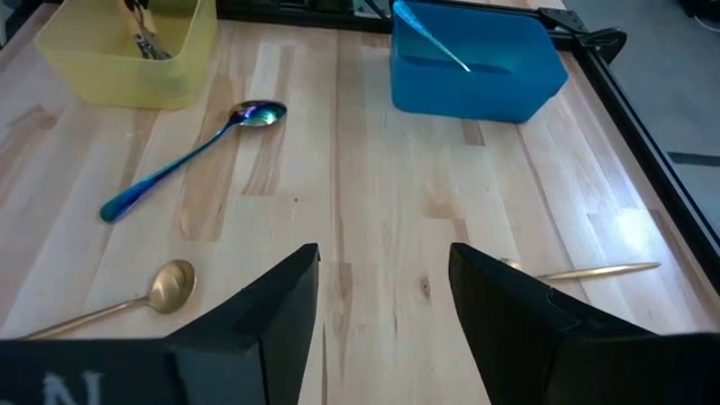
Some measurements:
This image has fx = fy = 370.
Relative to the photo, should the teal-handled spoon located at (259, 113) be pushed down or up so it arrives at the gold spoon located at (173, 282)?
Down.
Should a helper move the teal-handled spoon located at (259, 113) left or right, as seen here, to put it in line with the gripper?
Right.
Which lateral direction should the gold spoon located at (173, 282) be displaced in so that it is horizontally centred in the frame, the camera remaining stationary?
Right.
